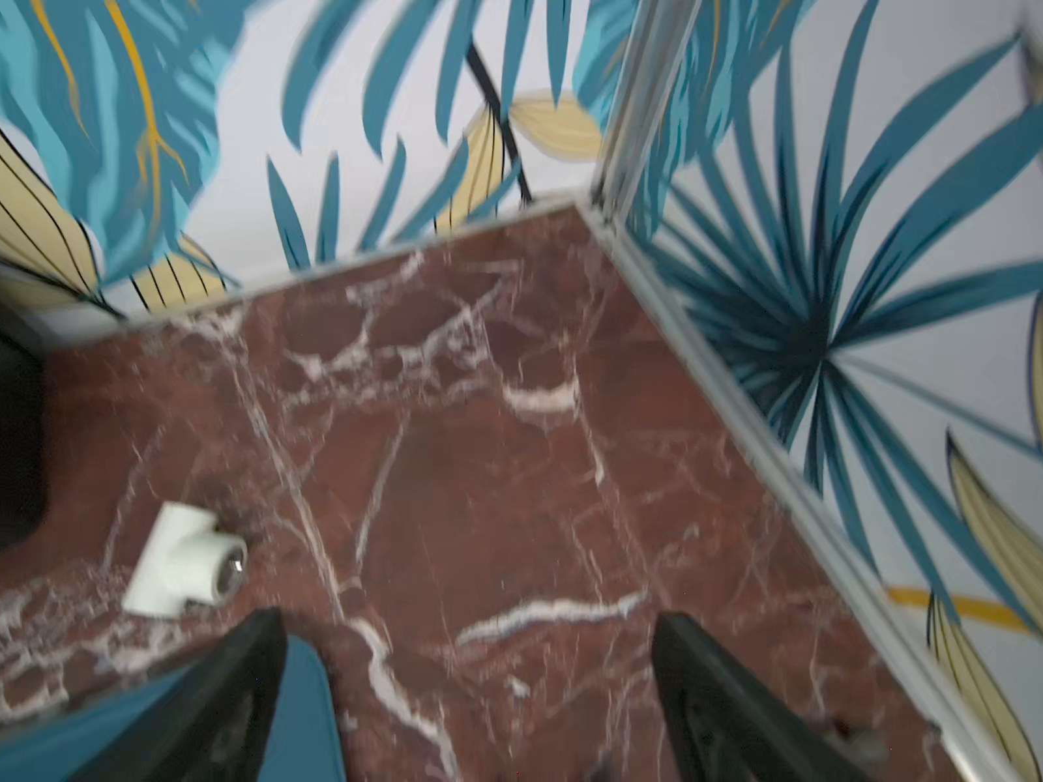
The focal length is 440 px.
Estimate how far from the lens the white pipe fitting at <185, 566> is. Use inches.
The white pipe fitting at <185, 566> appears at a camera distance of 10.8 inches.
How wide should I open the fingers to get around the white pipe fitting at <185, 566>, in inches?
The true width of the white pipe fitting at <185, 566> is 2.4 inches.
